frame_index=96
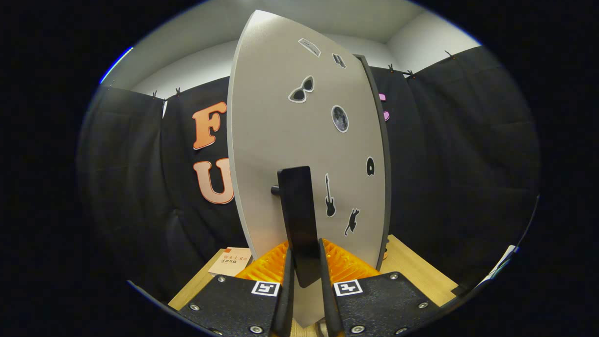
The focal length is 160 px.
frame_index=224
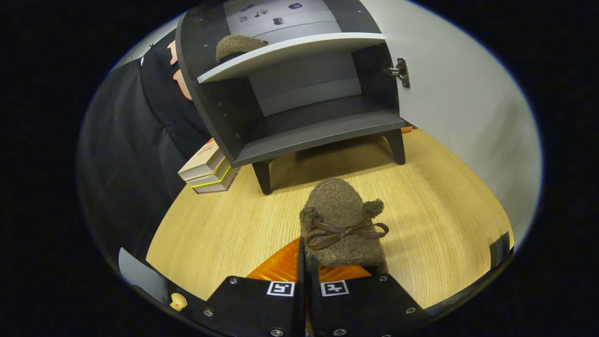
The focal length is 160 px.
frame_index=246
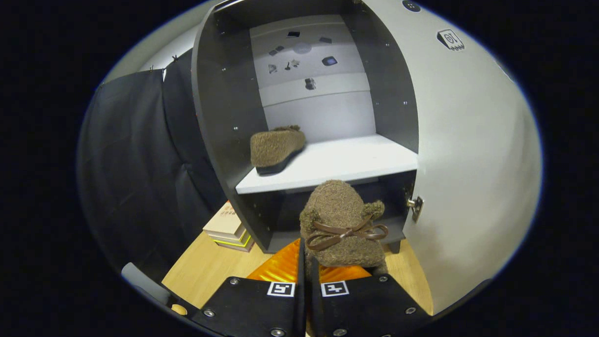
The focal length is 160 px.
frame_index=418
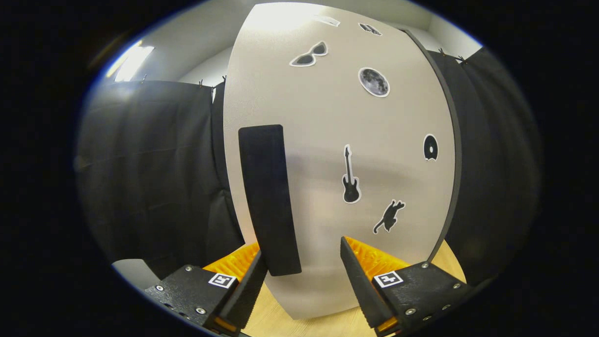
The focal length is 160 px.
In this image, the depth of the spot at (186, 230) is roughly 727 mm.
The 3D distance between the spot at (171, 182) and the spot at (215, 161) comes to 328 mm.
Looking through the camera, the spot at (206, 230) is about 822 mm away.
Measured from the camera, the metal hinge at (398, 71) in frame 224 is 158 mm away.
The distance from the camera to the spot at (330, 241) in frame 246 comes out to 104 mm.
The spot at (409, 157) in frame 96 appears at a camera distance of 728 mm.
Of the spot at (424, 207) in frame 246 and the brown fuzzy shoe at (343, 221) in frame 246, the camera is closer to the brown fuzzy shoe at (343, 221) in frame 246.
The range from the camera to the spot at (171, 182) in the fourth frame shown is 700 mm.
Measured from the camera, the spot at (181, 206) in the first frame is 708 mm away.
